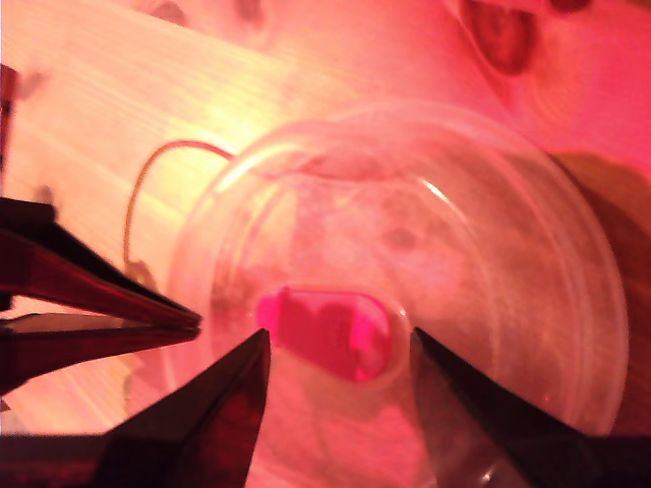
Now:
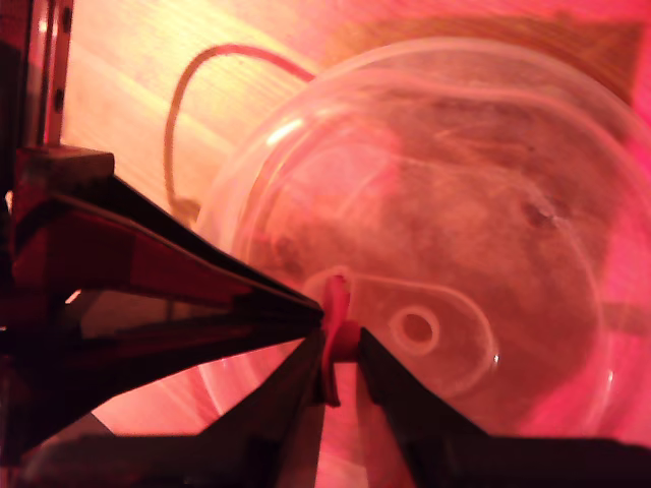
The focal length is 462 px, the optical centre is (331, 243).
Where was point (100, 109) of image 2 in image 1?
[83, 194]
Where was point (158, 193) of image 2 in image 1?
[117, 254]
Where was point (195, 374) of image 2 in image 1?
hidden
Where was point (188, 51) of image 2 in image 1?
[147, 145]
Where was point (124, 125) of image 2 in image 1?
[99, 205]
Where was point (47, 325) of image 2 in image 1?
out of view
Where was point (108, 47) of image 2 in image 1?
[92, 147]
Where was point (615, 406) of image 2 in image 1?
hidden
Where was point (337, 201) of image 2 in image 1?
[254, 251]
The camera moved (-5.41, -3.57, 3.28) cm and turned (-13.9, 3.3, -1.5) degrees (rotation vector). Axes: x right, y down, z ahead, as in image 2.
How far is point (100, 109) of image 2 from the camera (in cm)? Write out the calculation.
Match in image 1: (83, 194)
Lens distortion: small
Corrected for the turn = (83, 194) rotated by (13.9, -3.3, 1.5) degrees = (34, 64)
Shift in x = 34 - 100 = -66 px
Pixels from centre = 34 - 331 = -297 px
Depth = (focal length * move right - pixels from centre * move ahead) / shift = (462 * (-5.41) - (-297) * 3.28) / (-66) = (-2499.42 - (-974.16)) / (-66) = -1525.26 / (-66) = 23.1 cm
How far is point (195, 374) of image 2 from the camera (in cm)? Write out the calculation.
Match in image 1: hidden, so can't triangulate
Estimated depth ~ 23.7 cm
